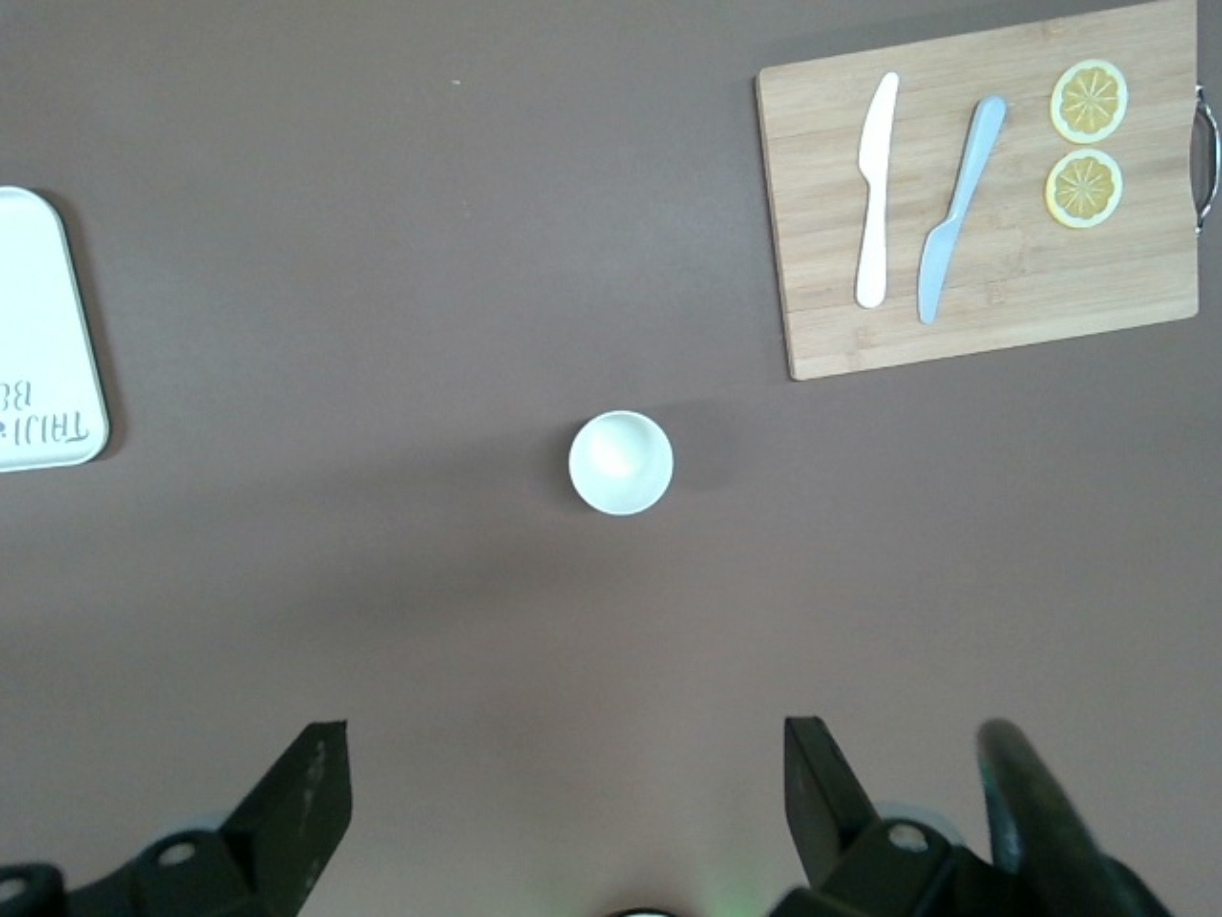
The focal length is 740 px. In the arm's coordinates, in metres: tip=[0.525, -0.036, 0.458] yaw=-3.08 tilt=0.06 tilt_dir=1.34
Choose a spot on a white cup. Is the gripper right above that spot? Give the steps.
White cup: pixel (621, 459)
Where the gripper would land: (605, 441)
Gap right in the image ≈ 0.013 m
Gap up in the image ≈ -0.016 m
Image right, in the arm's axes = (cos(yaw), sin(yaw)) = (cos(-3.08), sin(-3.08)) = (-0.998, -0.062)
Image up, in the arm's axes = (-sin(yaw), cos(yaw)) = (0.062, -0.998)
Move = gap right × image right + gap up × image up = 0.013 × (-0.998, -0.062) + (-0.016) × (0.062, -0.998) = (-0.014, 0.015) m
Goal = tip + move = (0.525, -0.036) + (-0.014, 0.015) = (0.511, -0.021) m
Length of the move = √((-0.014)² + 0.015²) = 0.021 m
Lined up (within 0.02 m)? 0.021 ≥ 0.02, so no
